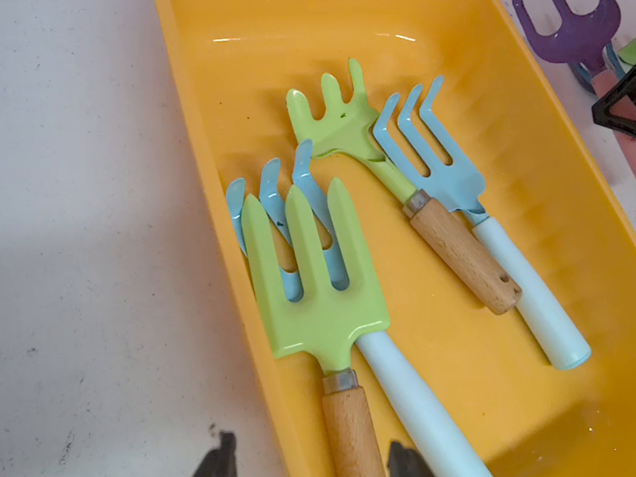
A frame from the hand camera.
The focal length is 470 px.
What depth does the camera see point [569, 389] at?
Somewhere near 31.6cm.
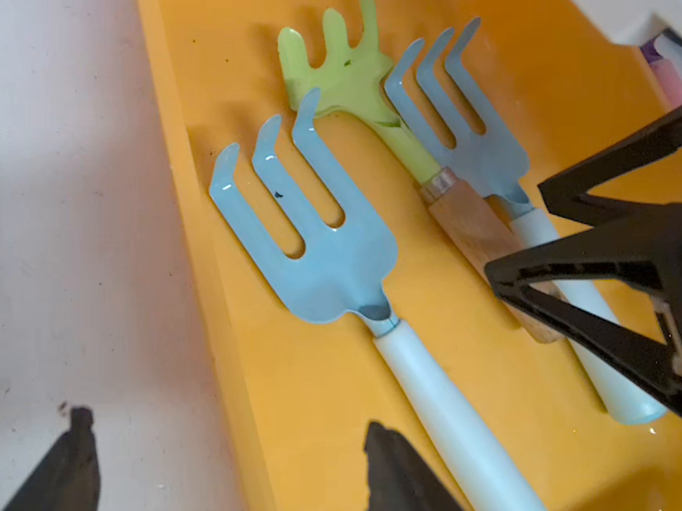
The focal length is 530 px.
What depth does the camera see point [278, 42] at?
Somewhere near 25.3cm.
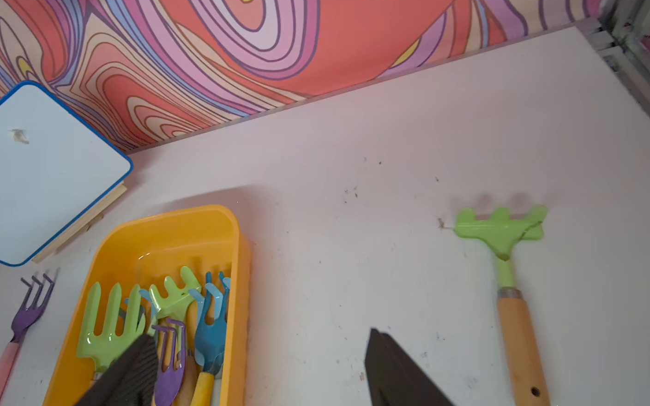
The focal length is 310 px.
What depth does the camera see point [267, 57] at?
Somewhere near 49.5cm.
